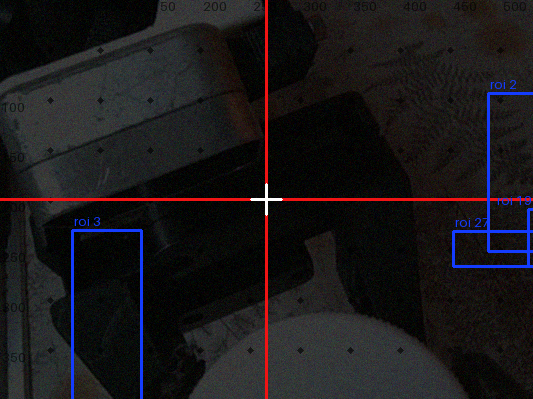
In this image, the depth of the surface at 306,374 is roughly 7.5 centimetres.
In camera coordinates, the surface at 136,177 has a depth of 10.0 centimetres.
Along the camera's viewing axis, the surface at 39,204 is 10.1 centimetres out.
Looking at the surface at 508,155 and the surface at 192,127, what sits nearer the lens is the surface at 192,127.
